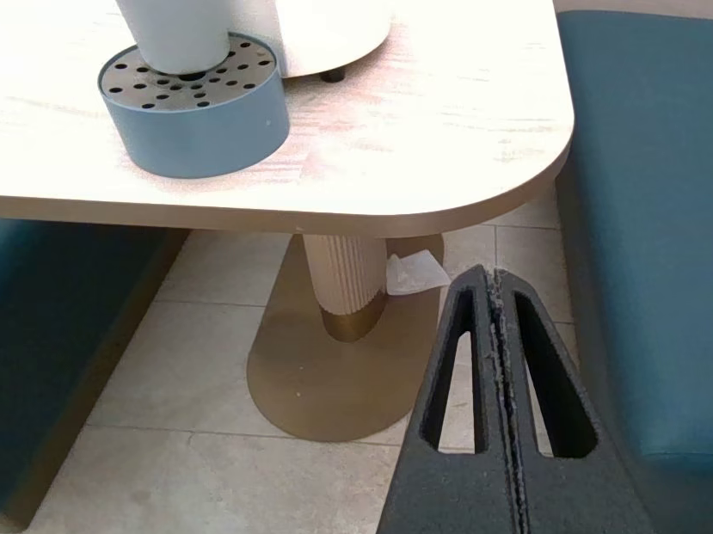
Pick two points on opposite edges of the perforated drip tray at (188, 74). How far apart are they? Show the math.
Real span: about 11.5 cm
Opposite edges: (101, 86), (274, 63)
Apparent span = sqrt((274 - 101)^2 + (86 - 63)^2) = 175 px
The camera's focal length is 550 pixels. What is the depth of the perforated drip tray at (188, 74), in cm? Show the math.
Distance = focal length * real span / apparent span = 550 * 11.5 / 175 = 36.1 cm
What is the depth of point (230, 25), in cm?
41.1
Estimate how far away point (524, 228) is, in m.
1.502
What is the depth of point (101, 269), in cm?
104.4
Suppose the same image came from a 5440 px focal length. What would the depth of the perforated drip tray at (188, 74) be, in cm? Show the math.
Distance = focal length * real span / apparent span = 5440 * 11.5 / 175 = 357.5 cm
